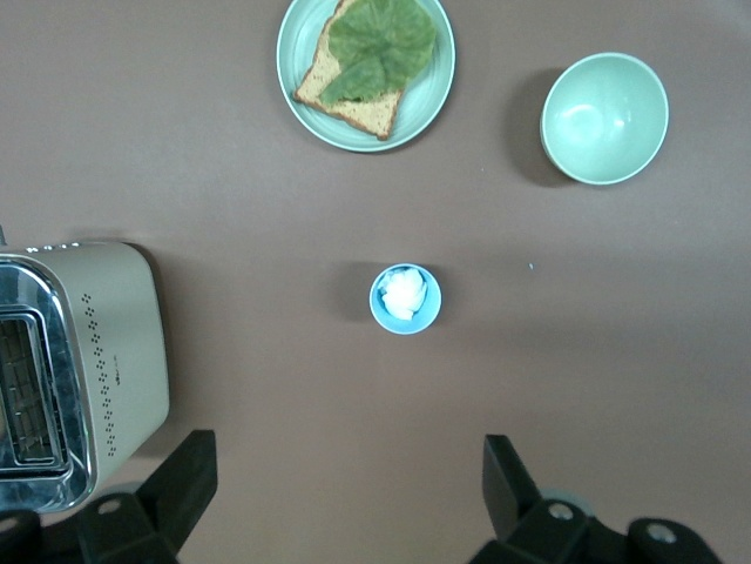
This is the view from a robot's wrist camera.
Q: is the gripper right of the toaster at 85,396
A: Yes.
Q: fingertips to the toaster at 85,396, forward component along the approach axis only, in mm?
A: That'd be 253 mm.
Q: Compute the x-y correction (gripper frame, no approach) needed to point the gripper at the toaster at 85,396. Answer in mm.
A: The gripper should go 266 mm left and 63 mm down.
